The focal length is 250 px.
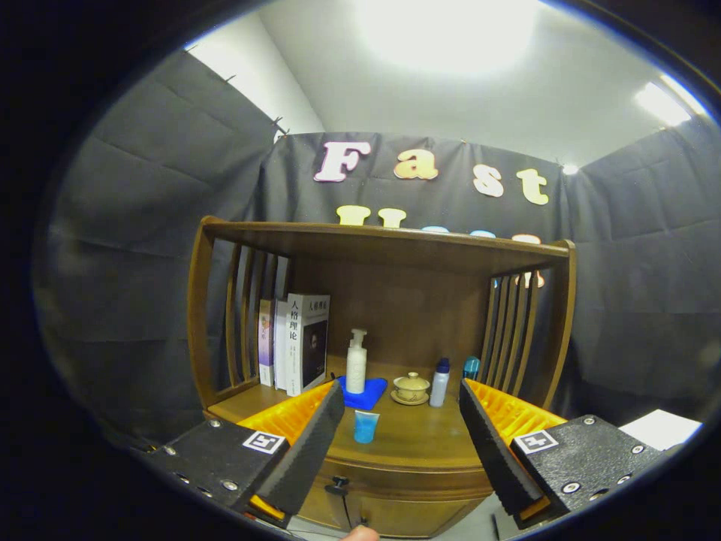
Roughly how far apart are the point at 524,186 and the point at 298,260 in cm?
120.9

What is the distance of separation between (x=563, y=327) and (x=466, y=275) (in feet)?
1.24

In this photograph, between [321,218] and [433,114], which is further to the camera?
[433,114]

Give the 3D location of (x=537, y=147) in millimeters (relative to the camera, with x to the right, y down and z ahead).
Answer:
(1521, -1330, 1521)

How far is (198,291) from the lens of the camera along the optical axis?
0.33m

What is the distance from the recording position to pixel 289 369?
467 mm

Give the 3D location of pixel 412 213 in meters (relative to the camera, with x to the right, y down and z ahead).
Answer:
(0.226, -0.293, 1.057)

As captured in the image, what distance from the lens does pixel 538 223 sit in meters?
0.99

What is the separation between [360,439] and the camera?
0.32m

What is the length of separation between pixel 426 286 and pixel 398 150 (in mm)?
970

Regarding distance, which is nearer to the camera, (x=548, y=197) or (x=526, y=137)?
(x=548, y=197)

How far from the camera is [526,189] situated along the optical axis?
1035 mm

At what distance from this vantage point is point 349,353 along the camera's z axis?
1.710ft

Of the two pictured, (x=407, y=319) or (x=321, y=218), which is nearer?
(x=407, y=319)

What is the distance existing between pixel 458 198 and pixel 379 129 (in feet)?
5.80

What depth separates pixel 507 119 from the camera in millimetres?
1478

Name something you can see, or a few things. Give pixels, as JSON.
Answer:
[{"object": "bright white ceiling", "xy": [455, 68]}]

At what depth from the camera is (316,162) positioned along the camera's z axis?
3.952 ft
